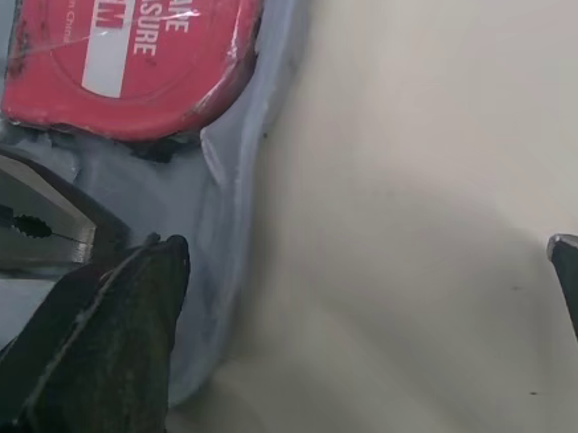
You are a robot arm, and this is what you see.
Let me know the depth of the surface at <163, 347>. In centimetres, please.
I'd say 8.5 centimetres.
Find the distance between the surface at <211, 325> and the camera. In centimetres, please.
That's 10.6 centimetres.
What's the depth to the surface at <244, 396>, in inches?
Close to 4.6 inches.
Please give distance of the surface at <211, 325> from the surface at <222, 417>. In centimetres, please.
It comes to 2.6 centimetres.
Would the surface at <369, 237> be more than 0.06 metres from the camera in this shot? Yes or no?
yes
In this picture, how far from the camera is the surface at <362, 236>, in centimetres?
Somewhere near 11.5 centimetres.
